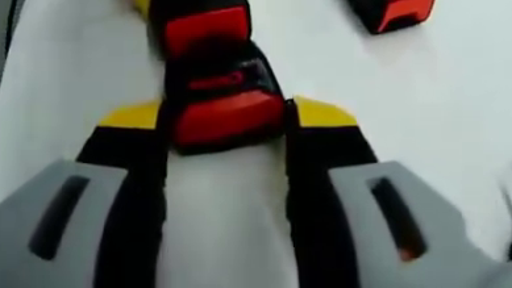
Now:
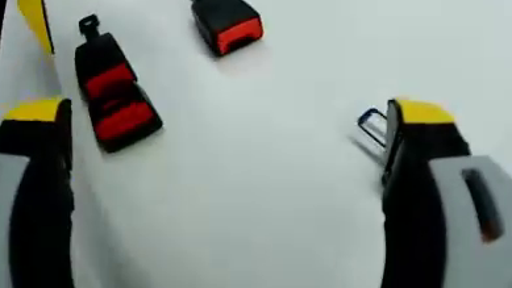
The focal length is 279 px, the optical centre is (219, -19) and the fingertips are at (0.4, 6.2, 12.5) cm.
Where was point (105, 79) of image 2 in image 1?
[202, 26]
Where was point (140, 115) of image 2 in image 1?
[259, 112]
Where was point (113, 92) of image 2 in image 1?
[213, 54]
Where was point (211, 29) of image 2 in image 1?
out of view
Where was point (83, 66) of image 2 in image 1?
out of view
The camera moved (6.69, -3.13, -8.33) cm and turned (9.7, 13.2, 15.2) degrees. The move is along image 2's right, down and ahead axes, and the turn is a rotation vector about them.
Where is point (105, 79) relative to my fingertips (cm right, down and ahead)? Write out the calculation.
In image 1: (202, 26)
Lens distortion: too large to triangulate
Estimated depth: about 20.9 cm
Right of the camera: about -9.4 cm
Down from the camera: about 8.2 cm
Offset = (right, down, depth) - fingertips = (-9.4, 8.2, 20.9) - (0.4, 6.2, 12.5) = (-9.8, 2.0, 8.4) cm
Between the fingers? no
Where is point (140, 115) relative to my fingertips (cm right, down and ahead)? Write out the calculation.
In image 1: (259, 112)
Lens distortion: too large to triangulate
Estimated depth: about 17.8 cm
Right of the camera: about -5.7 cm
Down from the camera: about 9.6 cm
Offset = (right, down, depth) - fingertips = (-5.7, 9.6, 17.8) - (0.4, 6.2, 12.5) = (-6.1, 3.4, 5.3) cm
Between the fingers? no
